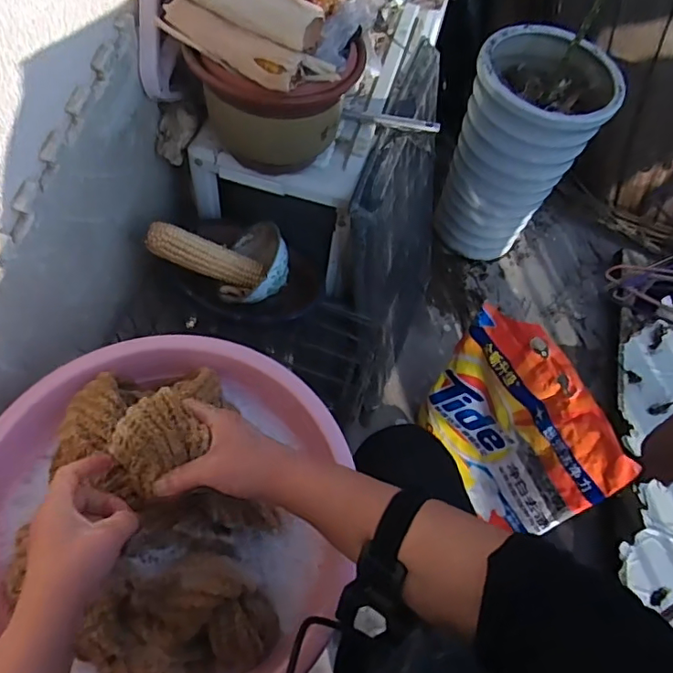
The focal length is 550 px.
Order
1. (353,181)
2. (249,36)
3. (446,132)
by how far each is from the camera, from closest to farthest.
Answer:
1. (249,36)
2. (353,181)
3. (446,132)

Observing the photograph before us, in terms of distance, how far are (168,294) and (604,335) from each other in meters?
1.008

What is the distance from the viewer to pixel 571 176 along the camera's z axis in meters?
1.427

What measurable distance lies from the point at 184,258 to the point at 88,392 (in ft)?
0.800

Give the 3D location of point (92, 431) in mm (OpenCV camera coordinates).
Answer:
(-219, 85, 492)

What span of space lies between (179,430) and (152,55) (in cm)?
45.0

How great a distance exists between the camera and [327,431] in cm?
53.7

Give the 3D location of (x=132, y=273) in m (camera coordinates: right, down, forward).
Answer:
(-0.285, -0.087, 0.762)

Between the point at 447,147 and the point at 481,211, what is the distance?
384mm

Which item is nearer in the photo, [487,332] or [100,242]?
[100,242]

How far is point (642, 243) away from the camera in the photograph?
142.8 cm

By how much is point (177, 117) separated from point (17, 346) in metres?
0.348

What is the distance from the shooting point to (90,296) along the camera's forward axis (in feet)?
2.238

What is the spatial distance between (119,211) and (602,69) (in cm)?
96.3

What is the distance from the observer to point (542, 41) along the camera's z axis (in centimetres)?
109.6

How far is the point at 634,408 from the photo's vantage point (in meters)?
1.158

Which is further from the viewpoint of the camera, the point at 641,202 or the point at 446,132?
the point at 446,132

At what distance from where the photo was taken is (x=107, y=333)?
2.401 ft

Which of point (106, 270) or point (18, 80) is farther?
point (106, 270)

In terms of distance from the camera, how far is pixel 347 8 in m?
0.567

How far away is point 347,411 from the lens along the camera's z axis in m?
1.076

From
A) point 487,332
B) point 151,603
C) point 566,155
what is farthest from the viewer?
point 566,155

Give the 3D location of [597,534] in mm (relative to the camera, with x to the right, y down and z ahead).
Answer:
(487, 369, 1020)
